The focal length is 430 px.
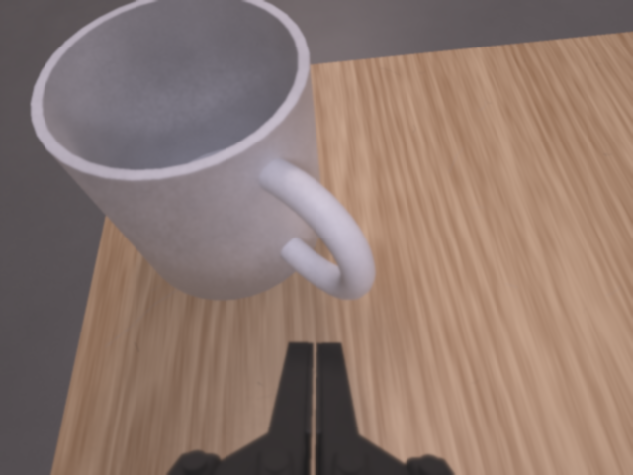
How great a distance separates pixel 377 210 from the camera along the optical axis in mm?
184

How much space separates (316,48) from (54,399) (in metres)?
0.209

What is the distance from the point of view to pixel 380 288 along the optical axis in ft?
0.546

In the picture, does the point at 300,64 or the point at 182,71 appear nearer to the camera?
the point at 300,64

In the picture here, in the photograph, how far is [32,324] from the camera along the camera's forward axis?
16.9cm

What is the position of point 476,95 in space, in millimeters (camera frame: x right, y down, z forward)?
(80, -71, 215)

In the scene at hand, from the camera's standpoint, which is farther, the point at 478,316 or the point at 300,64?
the point at 478,316

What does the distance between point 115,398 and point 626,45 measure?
29.4 centimetres

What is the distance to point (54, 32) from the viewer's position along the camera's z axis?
0.266 meters

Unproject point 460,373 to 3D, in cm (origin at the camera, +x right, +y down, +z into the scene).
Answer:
(5.0, 4.7, 14.9)

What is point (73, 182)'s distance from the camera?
0.204m

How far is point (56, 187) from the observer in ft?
0.666

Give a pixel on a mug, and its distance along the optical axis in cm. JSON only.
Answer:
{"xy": [189, 111], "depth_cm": 17.9}

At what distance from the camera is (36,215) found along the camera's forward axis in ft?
0.641

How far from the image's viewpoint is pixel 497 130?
203 mm

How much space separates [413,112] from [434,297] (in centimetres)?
9.8

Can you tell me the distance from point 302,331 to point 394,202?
0.226 feet

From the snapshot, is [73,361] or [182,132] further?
[182,132]
